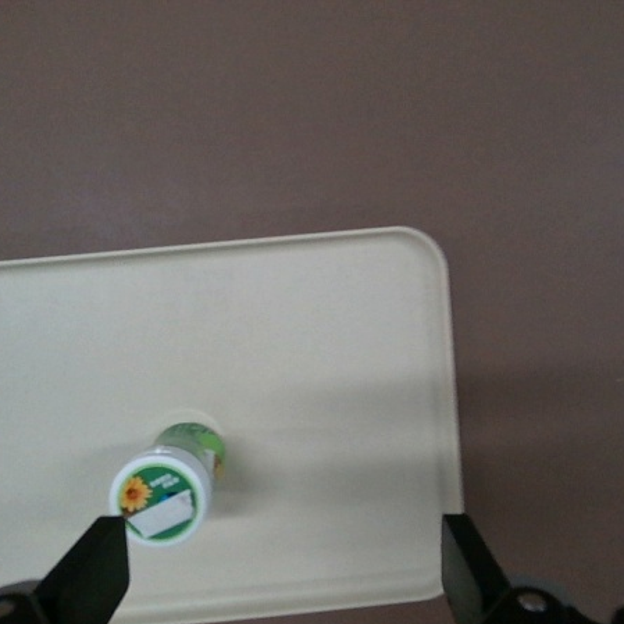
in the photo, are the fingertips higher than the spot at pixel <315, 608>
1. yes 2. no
1
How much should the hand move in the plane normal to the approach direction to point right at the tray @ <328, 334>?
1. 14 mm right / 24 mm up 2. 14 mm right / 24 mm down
1
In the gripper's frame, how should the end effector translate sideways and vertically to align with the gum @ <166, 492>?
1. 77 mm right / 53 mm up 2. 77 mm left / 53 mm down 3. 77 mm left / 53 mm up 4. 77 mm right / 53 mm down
2
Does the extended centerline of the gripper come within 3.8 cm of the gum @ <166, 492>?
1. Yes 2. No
2
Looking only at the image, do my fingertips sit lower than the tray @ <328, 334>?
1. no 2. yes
2
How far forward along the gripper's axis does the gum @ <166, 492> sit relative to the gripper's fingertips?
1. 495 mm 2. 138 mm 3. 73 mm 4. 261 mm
2
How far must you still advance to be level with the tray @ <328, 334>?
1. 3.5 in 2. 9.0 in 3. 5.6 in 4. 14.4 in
2
